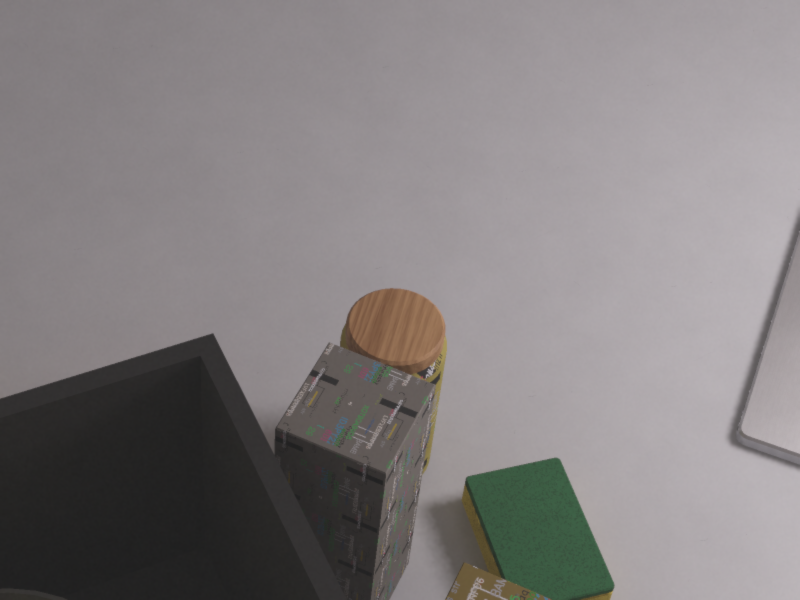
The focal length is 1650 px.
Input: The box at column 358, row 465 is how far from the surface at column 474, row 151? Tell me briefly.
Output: Somewhere around 53.0cm.
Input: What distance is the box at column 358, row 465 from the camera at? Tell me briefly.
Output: Roughly 96.8cm.
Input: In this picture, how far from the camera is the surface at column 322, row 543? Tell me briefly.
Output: About 104.9cm.
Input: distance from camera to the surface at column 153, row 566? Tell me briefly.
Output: It's about 114.7cm away.
